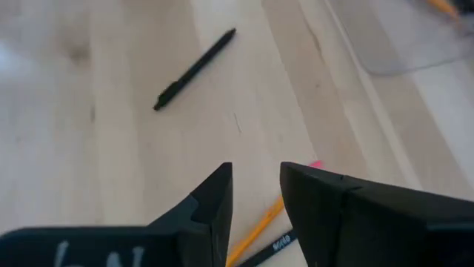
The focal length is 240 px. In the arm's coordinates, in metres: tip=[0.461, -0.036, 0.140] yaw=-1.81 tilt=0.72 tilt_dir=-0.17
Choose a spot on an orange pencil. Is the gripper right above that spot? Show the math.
Orange pencil: at (259, 225)
Going straight down, the gripper lands at: (255, 199)
Offset right in the picture ~ 0.004 m
Offset up in the picture ~ -0.025 m
Picture right, in the arm's axes = (cos(yaw), sin(yaw)) = (cos(-1.81), sin(-1.81)) = (-0.237, -0.972)
Picture up, in the arm's axes = (-sin(yaw), cos(yaw)) = (0.972, -0.237)
Move = offset right * picture right + offset up * picture up = 0.004 * (-0.237, -0.972) + (-0.025) * (0.972, -0.237) = (-0.025, 0.002) m
Target = tip + move = (0.461, -0.036) + (-0.025, 0.002) = (0.436, -0.034) m
Distance to move = sqrt((-0.025)**2 + 0.002**2) = 0.025 m
Lined up (within 0.02 m)? 0.025 >= 0.02, so no
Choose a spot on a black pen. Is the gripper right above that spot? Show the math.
Black pen: at (270, 248)
Going straight down, the gripper lands at: (255, 199)
Offset right in the picture ~ 0.014 m
Offset up in the picture ~ -0.045 m
Picture right, in the arm's axes = (cos(yaw), sin(yaw)) = (cos(-1.81), sin(-1.81)) = (-0.237, -0.972)
Picture up, in the arm's axes = (-sin(yaw), cos(yaw)) = (0.972, -0.237)
Move = offset right * picture right + offset up * picture up = 0.014 * (-0.237, -0.972) + (-0.045) * (0.972, -0.237) = (-0.047, -0.003) m
Target = tip + move = (0.461, -0.036) + (-0.047, -0.003) = (0.414, -0.039) m
Distance to move = sqrt((-0.047)**2 + (-0.003)**2) = 0.047 m
Lined up (within 0.02 m)? 0.047 >= 0.02, so no
